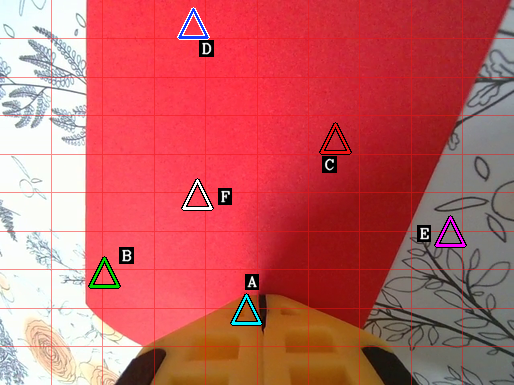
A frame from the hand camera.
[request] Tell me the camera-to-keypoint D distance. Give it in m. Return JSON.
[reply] {"result_m": 0.077}
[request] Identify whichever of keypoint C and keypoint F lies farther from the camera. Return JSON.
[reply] {"result": "keypoint F"}
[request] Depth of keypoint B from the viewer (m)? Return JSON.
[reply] {"result_m": 0.120}
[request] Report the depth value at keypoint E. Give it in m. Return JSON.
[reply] {"result_m": 0.068}
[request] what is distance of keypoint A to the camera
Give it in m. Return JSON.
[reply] {"result_m": 0.080}
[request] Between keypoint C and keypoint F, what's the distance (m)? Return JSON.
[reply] {"result_m": 0.043}
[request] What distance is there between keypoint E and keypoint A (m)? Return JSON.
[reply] {"result_m": 0.051}
